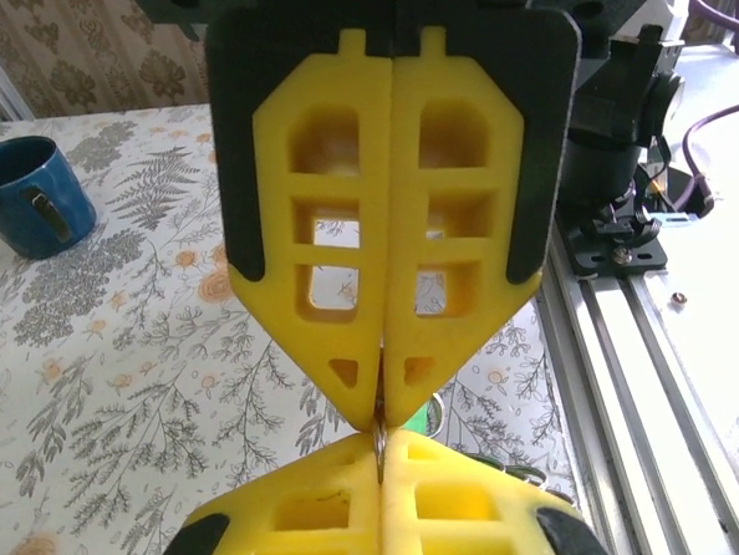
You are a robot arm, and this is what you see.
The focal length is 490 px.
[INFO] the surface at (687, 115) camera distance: 0.52 m
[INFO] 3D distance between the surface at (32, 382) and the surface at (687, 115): 0.67 m
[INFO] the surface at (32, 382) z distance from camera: 0.37 m
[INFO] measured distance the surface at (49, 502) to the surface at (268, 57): 0.34 m
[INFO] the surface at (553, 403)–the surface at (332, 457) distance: 0.26 m
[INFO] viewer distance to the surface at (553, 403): 0.31 m
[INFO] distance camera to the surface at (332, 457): 0.08 m
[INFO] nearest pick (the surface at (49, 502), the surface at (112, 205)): the surface at (49, 502)
